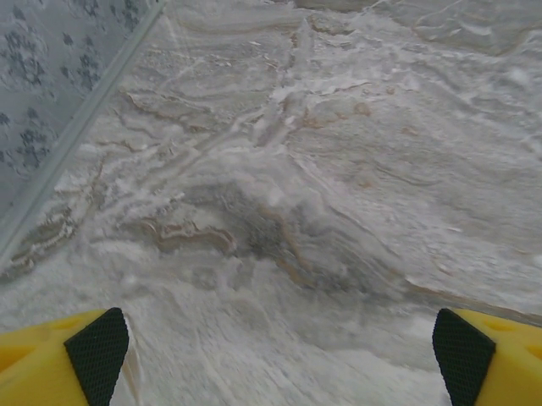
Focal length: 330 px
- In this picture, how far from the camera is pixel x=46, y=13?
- About 31.5 centimetres.
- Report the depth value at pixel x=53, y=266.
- The camera is 23.6 centimetres from pixel x=53, y=266.
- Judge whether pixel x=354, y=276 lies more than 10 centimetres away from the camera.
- yes
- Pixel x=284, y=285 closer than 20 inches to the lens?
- yes
